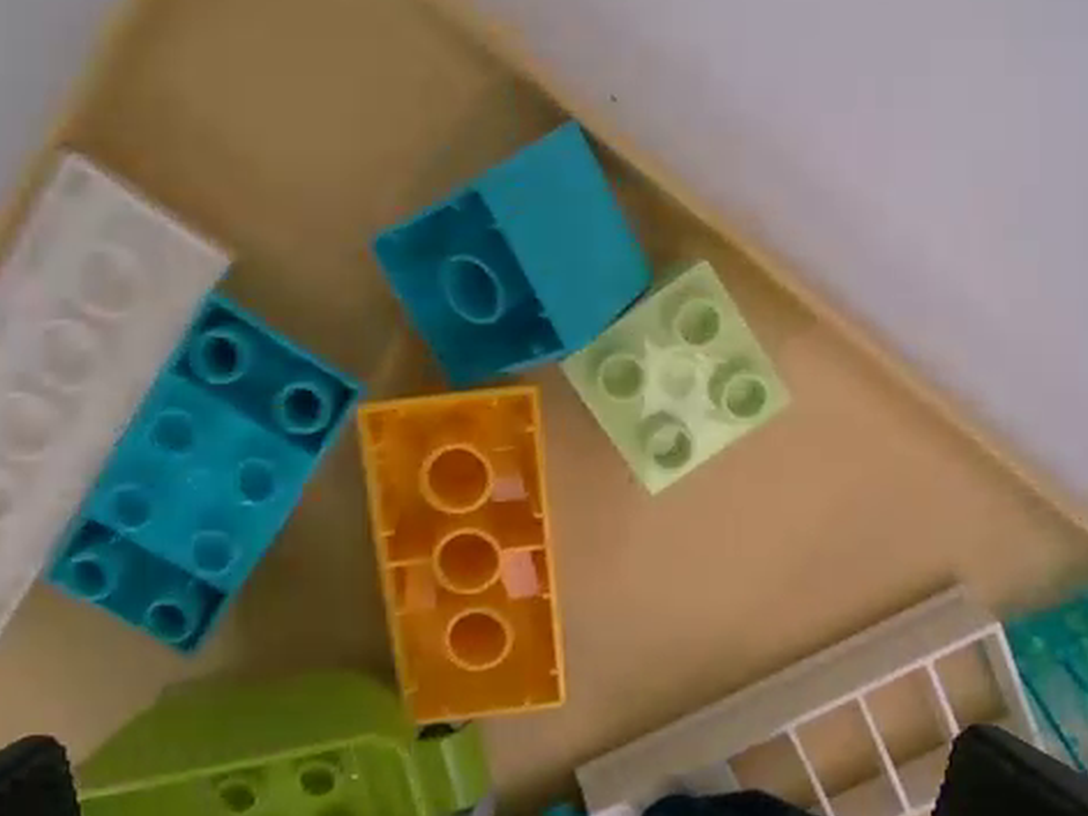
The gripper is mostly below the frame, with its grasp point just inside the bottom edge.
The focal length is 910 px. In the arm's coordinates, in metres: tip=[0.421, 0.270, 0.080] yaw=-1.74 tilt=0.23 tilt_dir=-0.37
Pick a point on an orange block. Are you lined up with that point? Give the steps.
Orange block: pixel (463, 553)
Going straight down, the gripper lands at: (491, 544)
Error right in the image ≈ -0.005 m
Error up in the image ≈ -0.003 m
Image right, in the arm's axes = (cos(yaw), sin(yaw)) = (cos(-1.74), sin(-1.74)) = (-0.168, -0.986)
Image up, in the arm's axes = (-sin(yaw), cos(yaw)) = (0.986, -0.168)
Move = error right · image right + error up · image up = -0.005 · (-0.168, -0.986) + (-0.003) · (0.986, -0.168) = (-0.002, 0.005) m
Target = tip + move = (0.421, 0.270) + (-0.002, 0.005) = (0.419, 0.275) m
Length of the move = √((-0.002)² + 0.005²) = 0.005 m
Lined up (within 0.02 m)? 0.005 < 0.02, so yes
